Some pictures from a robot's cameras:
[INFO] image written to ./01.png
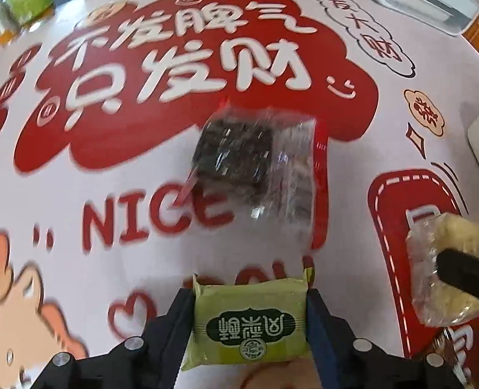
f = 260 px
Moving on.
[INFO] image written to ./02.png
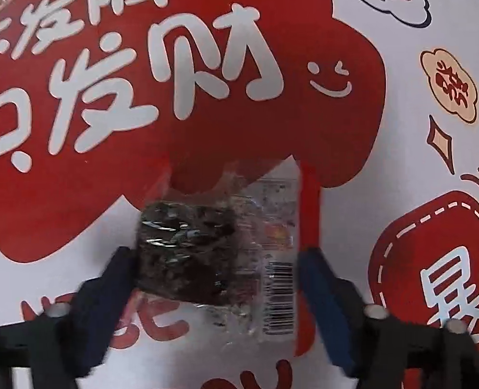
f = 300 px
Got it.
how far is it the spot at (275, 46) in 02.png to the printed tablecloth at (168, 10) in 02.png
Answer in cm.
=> The distance separating the spot at (275, 46) in 02.png and the printed tablecloth at (168, 10) in 02.png is roughly 7.4cm.
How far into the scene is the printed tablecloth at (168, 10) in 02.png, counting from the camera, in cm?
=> Relative to the camera, the printed tablecloth at (168, 10) in 02.png sits at a depth of 15.8cm.
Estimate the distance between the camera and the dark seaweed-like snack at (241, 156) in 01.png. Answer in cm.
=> From the look of it, the dark seaweed-like snack at (241, 156) in 01.png is 13.2cm from the camera.
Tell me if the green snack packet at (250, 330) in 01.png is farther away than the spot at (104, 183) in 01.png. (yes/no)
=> No.
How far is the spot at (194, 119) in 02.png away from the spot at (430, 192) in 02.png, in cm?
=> From the spot at (194, 119) in 02.png to the spot at (430, 192) in 02.png it is 12.9cm.
